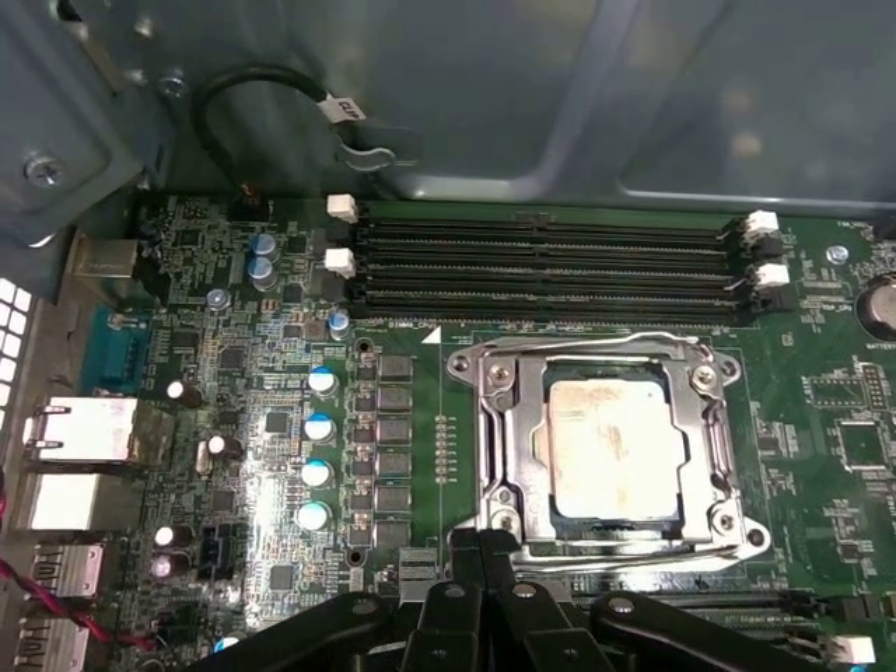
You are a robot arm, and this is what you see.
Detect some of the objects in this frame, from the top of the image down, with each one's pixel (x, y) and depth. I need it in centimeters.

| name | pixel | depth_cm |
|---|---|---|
| metal screw | [143, 25] | 13.1 |
| metal screw | [172, 84] | 14.8 |
| black cable | [205, 94] | 14.7 |
| metal screw | [41, 171] | 12.1 |
| silver cylindrical capacitor | [262, 245] | 18.6 |
| metal screw | [839, 254] | 21.0 |
| silver cylindrical capacitor | [217, 300] | 18.5 |
| silver cylindrical capacitor | [339, 325] | 17.9 |
| metal screw | [704, 377] | 18.6 |
| silver cylindrical capacitor | [322, 381] | 17.2 |
| silver cylindrical capacitor | [184, 394] | 16.7 |
| silver cylindrical capacitor | [220, 445] | 16.2 |
| green motherboard | [328, 465] | 16.9 |
| silver cylindrical capacitor | [317, 473] | 16.4 |
| silver cylindrical capacitor | [312, 515] | 16.1 |
| silver cylindrical capacitor | [167, 536] | 15.2 |
| silver cylindrical capacitor | [164, 566] | 15.1 |
| metal screw | [618, 605] | 11.0 |

